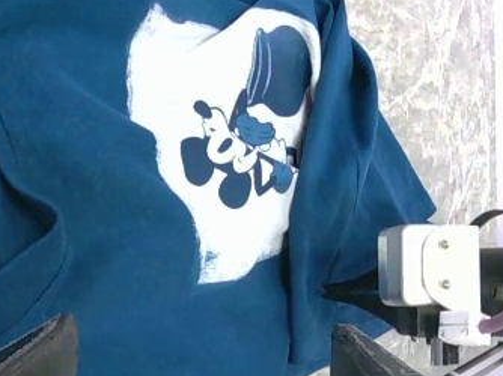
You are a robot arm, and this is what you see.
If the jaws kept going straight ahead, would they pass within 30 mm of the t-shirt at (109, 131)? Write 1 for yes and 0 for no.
0
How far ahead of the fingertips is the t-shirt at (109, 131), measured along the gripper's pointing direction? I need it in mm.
155 mm along the approach axis.
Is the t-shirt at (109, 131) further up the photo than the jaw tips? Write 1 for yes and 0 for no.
1.
